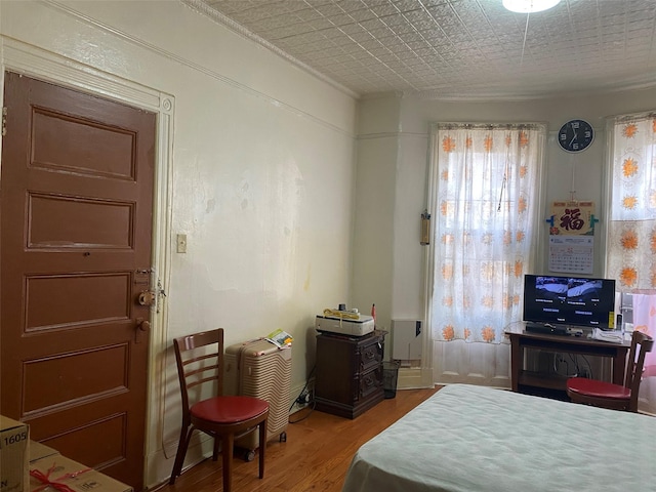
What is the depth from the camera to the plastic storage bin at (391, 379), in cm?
435.5
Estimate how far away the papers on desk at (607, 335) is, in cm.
369.9
